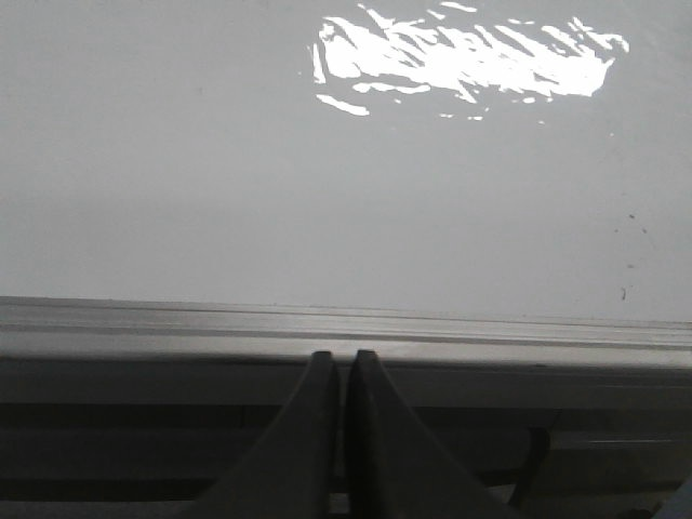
The point at (357, 93) is at a depth of 22 cm.
Looking through the camera, the point at (423, 350) is about 18 cm away.
Of the point at (285, 502) and the point at (519, 300), the one with the larger depth is the point at (519, 300).
